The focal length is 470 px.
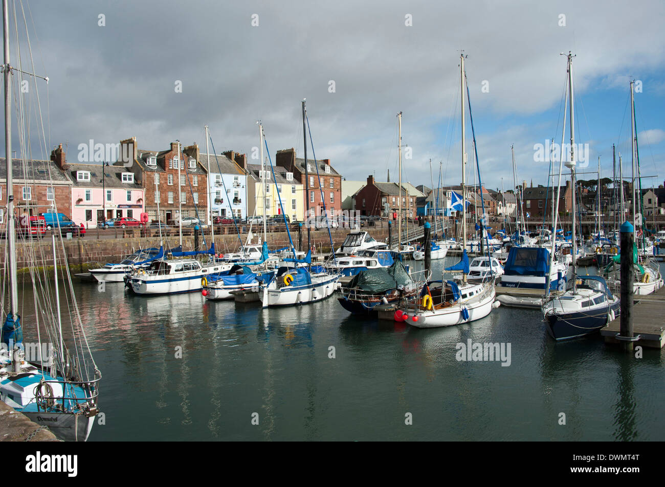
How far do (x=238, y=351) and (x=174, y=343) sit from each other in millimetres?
3439

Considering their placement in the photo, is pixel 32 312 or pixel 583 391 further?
pixel 32 312

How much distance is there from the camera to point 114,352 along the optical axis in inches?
789

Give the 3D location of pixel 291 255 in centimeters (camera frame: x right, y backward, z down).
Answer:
(-343, -3900, 102)

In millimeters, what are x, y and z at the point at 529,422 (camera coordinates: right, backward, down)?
(5587, -13305, 5086)

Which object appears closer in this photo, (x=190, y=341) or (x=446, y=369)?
(x=446, y=369)

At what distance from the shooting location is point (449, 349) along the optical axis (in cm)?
2002

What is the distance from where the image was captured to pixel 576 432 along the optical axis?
1281 centimetres

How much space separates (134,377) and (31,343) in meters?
6.50

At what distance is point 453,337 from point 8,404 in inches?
668

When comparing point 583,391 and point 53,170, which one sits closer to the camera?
point 583,391

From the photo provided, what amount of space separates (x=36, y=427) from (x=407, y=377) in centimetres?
1162

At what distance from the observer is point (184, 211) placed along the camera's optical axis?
64312 millimetres

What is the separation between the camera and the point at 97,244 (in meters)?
44.3

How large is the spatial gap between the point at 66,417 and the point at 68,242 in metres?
36.4

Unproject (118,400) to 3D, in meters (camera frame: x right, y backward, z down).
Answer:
(-6.85, -14.98, 5.02)

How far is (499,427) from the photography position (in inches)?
513

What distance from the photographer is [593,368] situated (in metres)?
17.2

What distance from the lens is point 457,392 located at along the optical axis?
15.5m

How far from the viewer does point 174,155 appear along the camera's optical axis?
63.4 metres
